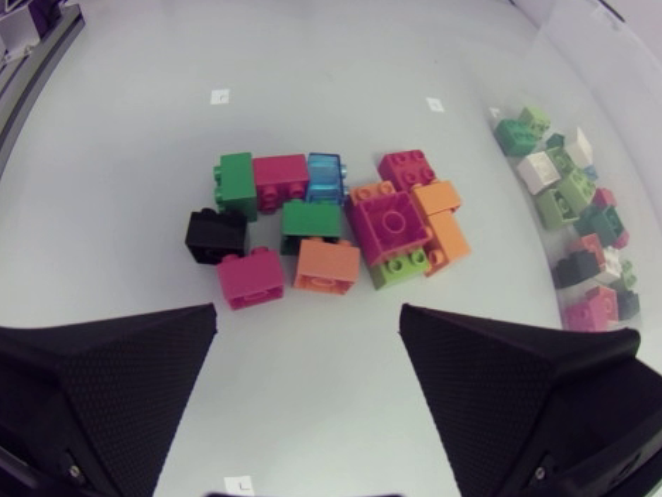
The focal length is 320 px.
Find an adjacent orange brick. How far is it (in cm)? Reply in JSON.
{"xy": [329, 260], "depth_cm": 16.4}
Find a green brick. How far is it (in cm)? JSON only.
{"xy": [235, 182], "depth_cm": 17.6}
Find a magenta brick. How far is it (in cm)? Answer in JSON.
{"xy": [250, 274], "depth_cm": 15.6}
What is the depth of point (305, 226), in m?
0.170
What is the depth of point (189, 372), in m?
0.084
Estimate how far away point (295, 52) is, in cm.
28.5
